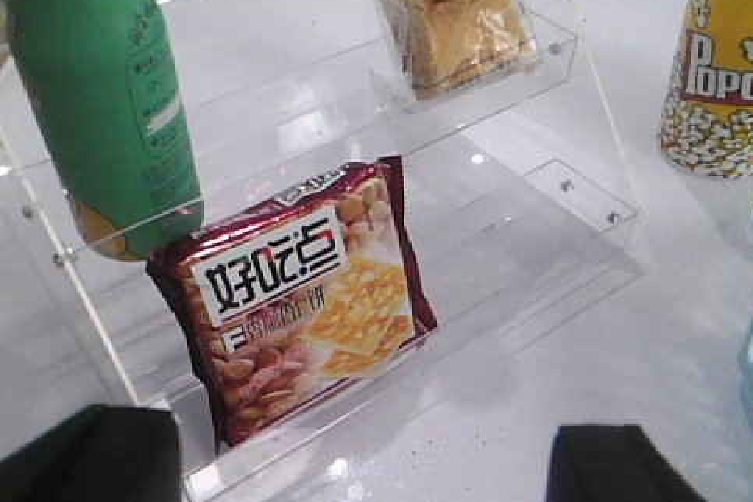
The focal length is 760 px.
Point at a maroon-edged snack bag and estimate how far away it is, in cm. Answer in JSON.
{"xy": [296, 298], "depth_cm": 39.3}
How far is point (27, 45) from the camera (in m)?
0.32
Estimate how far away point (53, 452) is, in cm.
9.4
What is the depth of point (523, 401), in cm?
45.5
